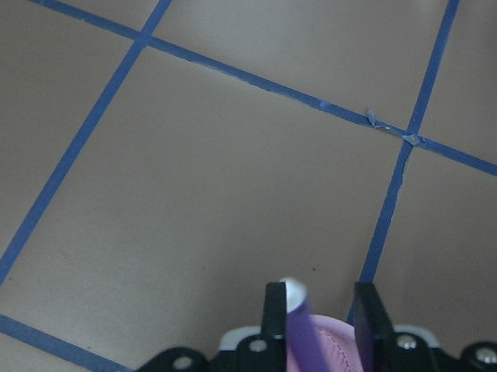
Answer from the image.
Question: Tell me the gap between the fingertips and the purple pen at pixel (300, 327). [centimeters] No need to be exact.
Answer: approx. 6cm

